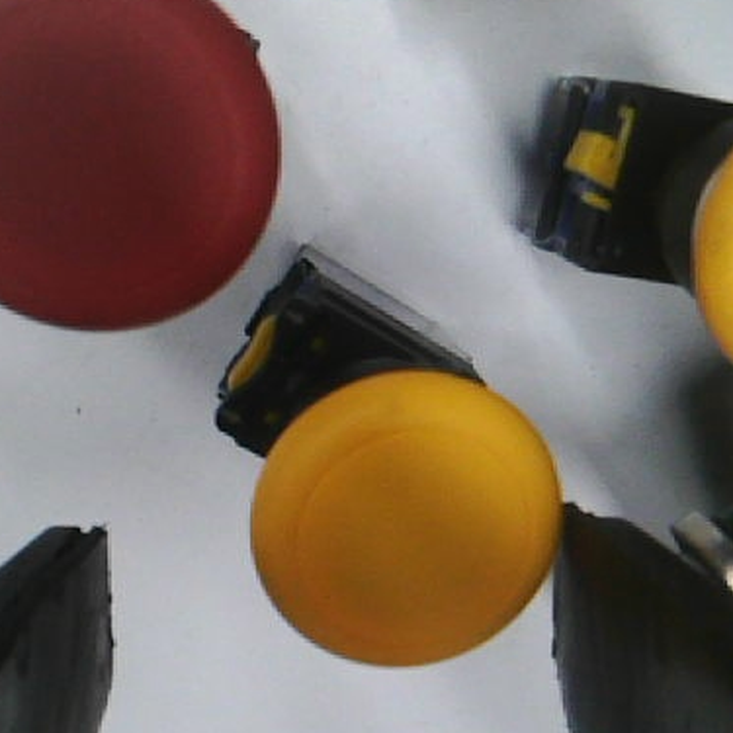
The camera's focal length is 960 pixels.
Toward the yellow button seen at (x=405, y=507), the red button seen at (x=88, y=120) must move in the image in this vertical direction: down.
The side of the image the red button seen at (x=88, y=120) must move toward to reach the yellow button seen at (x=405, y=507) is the right.
